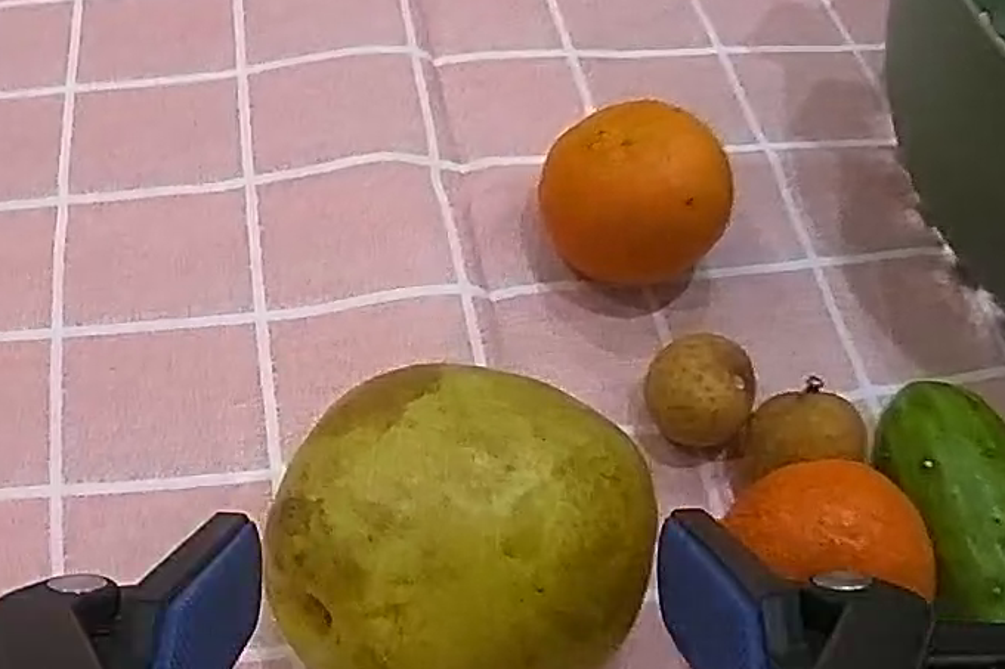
Input: Suppose the picture is mirrored top-to-bottom. Is the small round brown fruit at column 702, row 383 then to the right or left of the cucumber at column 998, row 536?
[1] right
[2] left
Output: 2
Input: Which appears later when sweeping across the photo from right to left, the small round brown fruit at column 702, row 383 or the cucumber?
[1] the cucumber
[2] the small round brown fruit
Output: 2
